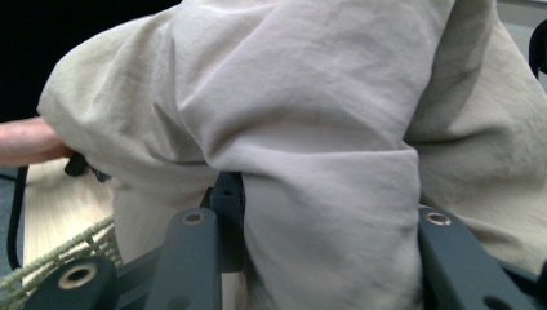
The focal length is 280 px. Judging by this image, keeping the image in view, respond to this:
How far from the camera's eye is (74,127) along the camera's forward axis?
11.3 cm

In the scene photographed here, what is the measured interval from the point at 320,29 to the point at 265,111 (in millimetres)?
24

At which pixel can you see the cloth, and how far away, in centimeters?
(323, 116), 6.6 centimeters

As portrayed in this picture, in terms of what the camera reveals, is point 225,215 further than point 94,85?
No

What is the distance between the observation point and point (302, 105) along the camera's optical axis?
0.217ft

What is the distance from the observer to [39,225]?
369 millimetres

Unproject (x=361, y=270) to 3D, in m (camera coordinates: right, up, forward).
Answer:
(0.019, -0.025, 0.061)

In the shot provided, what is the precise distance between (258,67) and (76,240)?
0.213 m

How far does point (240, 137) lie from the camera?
7.4 cm

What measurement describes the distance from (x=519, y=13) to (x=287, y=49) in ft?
5.188

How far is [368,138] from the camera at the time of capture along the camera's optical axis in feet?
0.215

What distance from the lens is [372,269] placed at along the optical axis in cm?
6.1

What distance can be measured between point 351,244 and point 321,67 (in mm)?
41

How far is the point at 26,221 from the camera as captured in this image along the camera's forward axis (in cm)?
37.6

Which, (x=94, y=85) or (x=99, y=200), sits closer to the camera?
(x=94, y=85)

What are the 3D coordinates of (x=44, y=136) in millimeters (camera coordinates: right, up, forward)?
(-297, 24, 362)

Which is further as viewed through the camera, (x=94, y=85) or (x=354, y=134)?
(x=94, y=85)

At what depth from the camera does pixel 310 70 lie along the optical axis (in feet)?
0.219
